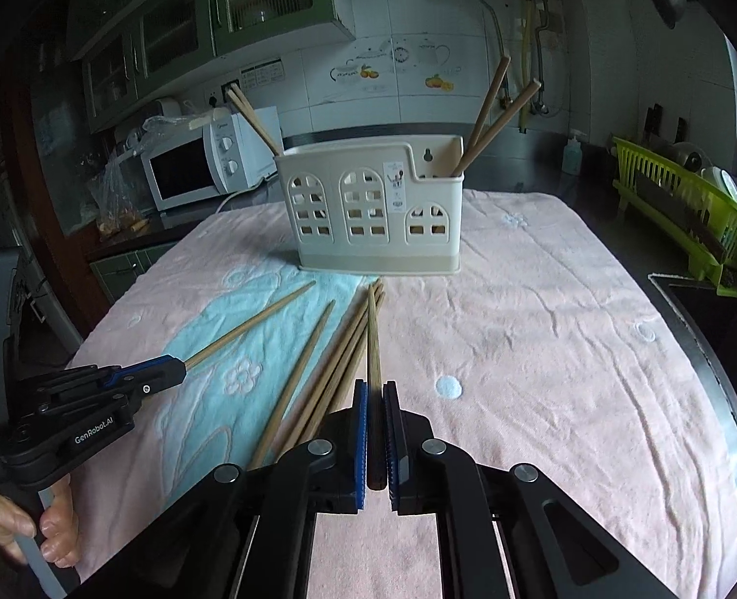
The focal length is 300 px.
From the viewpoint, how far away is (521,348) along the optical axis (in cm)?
22.6

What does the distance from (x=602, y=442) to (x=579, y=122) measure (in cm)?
112.1

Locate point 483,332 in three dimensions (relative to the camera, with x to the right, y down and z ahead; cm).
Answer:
(10.1, 2.9, 24.9)

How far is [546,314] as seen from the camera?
0.26m

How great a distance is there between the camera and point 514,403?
0.625 feet

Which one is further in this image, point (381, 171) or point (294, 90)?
point (294, 90)

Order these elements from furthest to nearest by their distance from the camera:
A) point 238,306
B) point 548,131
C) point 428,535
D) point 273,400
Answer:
point 548,131
point 238,306
point 273,400
point 428,535

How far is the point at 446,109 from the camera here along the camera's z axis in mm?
903

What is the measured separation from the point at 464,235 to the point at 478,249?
43mm

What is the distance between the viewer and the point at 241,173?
77.6 cm

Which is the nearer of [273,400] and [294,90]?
[273,400]

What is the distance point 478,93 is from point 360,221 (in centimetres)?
94.3

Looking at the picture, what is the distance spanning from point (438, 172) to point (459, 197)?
5.3 centimetres

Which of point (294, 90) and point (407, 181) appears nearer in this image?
point (407, 181)

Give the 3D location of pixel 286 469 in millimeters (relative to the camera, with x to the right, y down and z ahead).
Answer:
(-20, 41, 63)

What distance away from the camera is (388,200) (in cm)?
28.4

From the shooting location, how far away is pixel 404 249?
31.6cm

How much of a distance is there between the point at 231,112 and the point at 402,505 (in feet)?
4.29

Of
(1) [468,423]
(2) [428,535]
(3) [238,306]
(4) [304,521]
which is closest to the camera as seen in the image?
(4) [304,521]

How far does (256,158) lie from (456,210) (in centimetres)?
77.3

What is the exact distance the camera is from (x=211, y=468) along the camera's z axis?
0.566 feet

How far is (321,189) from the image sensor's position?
29.3cm

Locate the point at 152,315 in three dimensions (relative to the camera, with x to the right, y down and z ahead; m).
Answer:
(-0.294, 0.018, 0.332)
